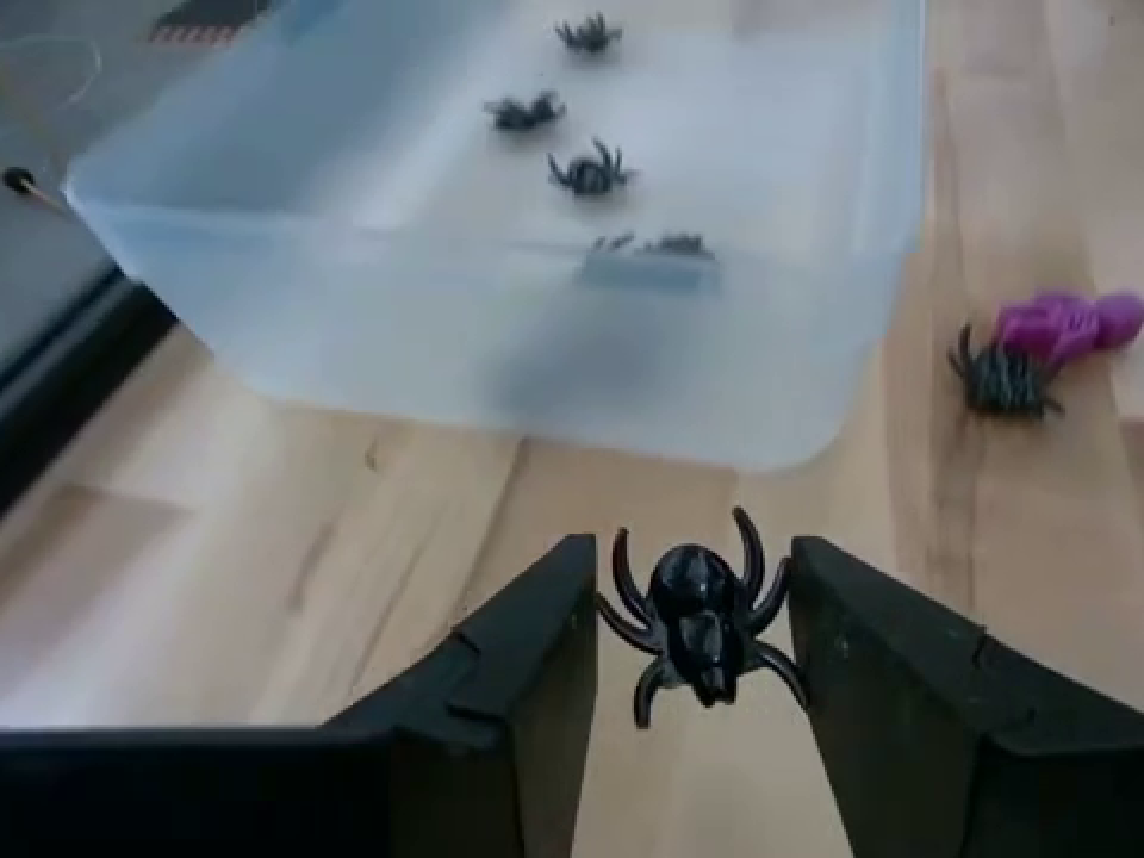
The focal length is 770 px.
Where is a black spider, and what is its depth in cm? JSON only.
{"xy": [701, 620], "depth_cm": 10.8}
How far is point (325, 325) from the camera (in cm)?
17.7
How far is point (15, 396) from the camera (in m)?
0.202
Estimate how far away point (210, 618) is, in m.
0.173
